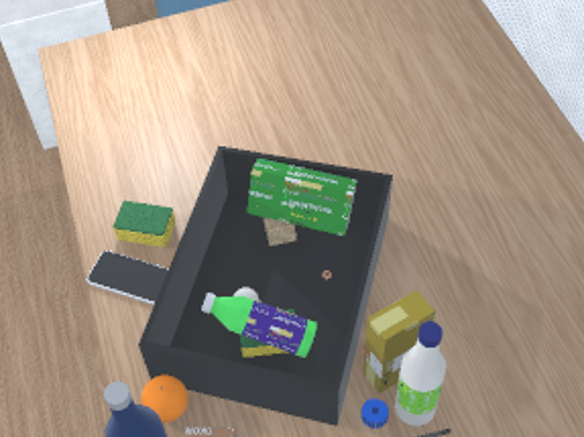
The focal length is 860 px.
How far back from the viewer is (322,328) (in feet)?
4.553

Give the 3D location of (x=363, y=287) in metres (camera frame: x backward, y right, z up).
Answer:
(-1.295, 0.105, -0.104)

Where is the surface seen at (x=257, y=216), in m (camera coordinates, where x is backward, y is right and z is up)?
(-1.528, -0.062, 0.003)

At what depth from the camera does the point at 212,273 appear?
1.458 m

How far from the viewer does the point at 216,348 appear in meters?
1.370

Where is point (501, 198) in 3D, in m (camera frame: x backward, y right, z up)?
(-1.540, 0.365, 0.035)

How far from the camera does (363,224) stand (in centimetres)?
151.0

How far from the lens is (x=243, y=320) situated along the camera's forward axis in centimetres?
127.5

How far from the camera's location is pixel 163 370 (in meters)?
1.296

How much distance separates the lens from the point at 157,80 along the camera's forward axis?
1.751 metres

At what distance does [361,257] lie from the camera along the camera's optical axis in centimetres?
146.9

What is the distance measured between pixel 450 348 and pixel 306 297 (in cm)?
24.4

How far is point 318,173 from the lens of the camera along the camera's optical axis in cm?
142.8
